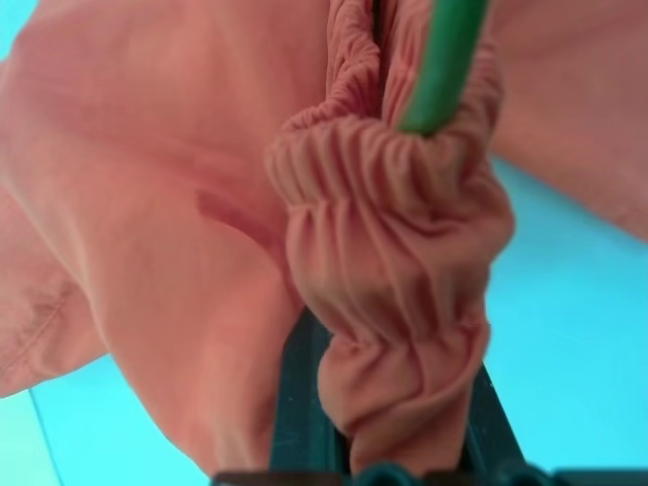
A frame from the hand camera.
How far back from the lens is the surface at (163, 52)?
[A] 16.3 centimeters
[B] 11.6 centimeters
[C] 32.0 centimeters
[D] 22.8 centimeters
[B]

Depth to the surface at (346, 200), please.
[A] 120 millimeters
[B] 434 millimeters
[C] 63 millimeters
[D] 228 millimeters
[C]

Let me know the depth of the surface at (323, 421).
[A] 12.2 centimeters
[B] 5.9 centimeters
[B]

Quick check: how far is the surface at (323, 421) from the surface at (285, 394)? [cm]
0.8 centimeters

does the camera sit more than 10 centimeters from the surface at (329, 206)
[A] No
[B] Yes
[A]

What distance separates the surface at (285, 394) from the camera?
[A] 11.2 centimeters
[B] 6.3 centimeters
[B]

